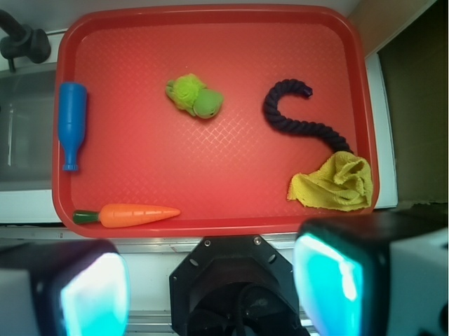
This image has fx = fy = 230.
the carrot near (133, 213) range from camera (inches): 10.9
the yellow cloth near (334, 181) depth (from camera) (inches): 11.1
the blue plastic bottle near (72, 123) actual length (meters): 0.113
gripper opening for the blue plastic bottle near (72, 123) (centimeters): 3.2
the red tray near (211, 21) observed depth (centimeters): 31.5
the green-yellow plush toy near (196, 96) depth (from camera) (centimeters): 29.1
